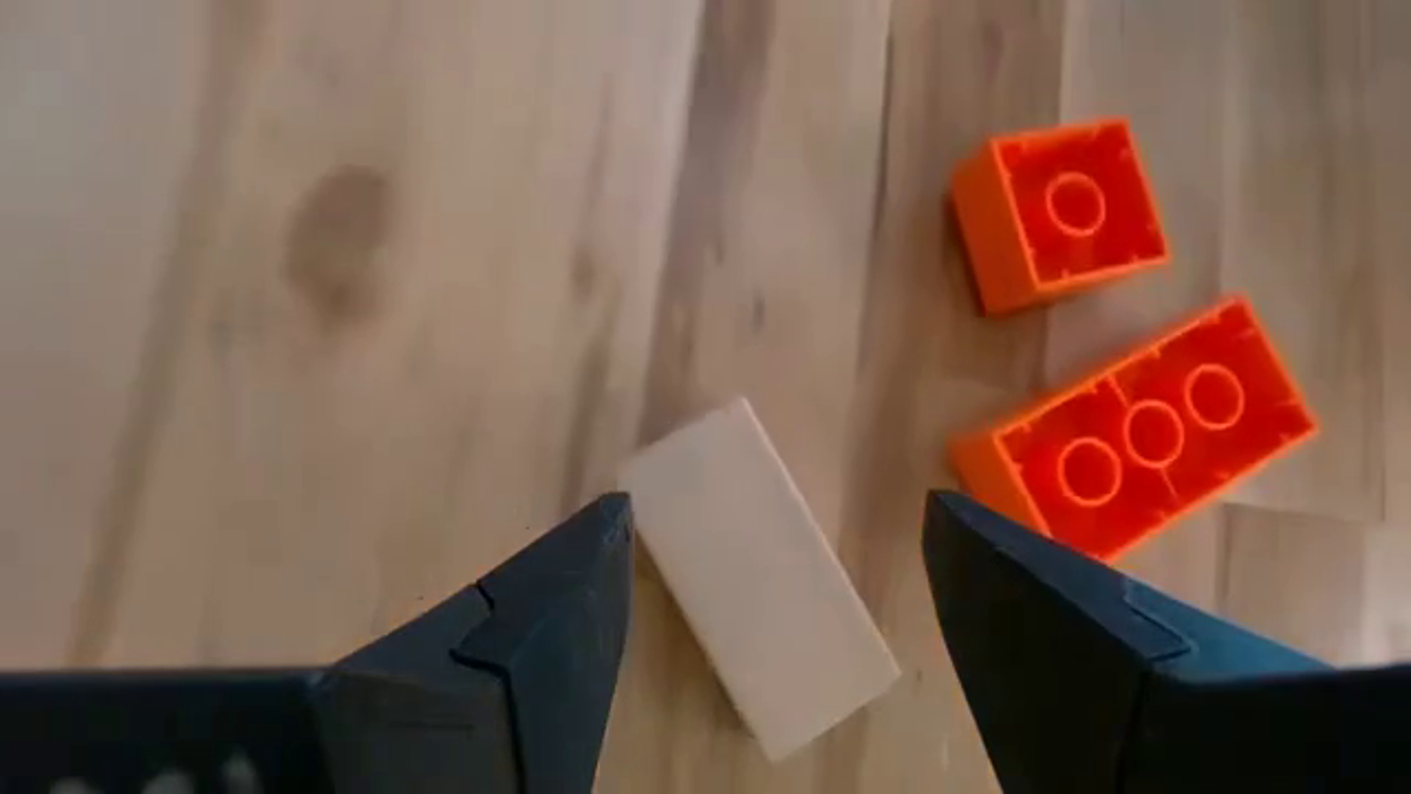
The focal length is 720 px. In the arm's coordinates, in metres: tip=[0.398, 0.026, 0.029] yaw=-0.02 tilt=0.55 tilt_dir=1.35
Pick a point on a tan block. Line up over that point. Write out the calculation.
Tan block: pixel (757, 578)
Spot straight below the gripper: (758, 523)
Error right in the picture ≈ -0.001 m
Error up in the picture ≈ -0.010 m
Picture right, in the arm's axes = (cos(yaw), sin(yaw)) = (cos(-0.02), sin(-0.02)) = (1.000, -0.020)
Picture up, in the arm's axes = (-sin(yaw), cos(yaw)) = (0.020, 1.000)
Move = error right · picture right + error up · picture up = -0.001 · (1.000, -0.020) + (-0.010) · (0.020, 1.000) = (-0.001, -0.010) m
Goal = tip + move = (0.398, 0.026) + (-0.001, -0.010) = (0.397, 0.016) m
Distance to move = √((-0.001)² + (-0.010)²) = 0.010 m
Lined up before moving (within 0.02 m)? 0.010 < 0.02, so yes
